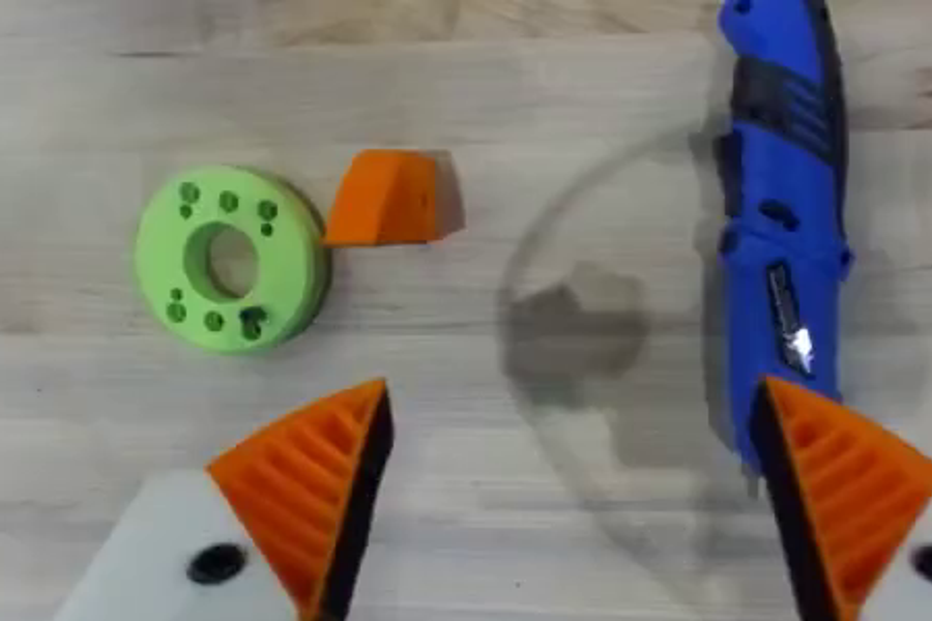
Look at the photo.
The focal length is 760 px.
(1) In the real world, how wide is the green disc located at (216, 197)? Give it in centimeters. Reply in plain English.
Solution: The width of the green disc located at (216, 197) is 9.1 cm.
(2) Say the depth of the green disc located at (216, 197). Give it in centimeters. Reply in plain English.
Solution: The depth of the green disc located at (216, 197) is 35.2 cm.
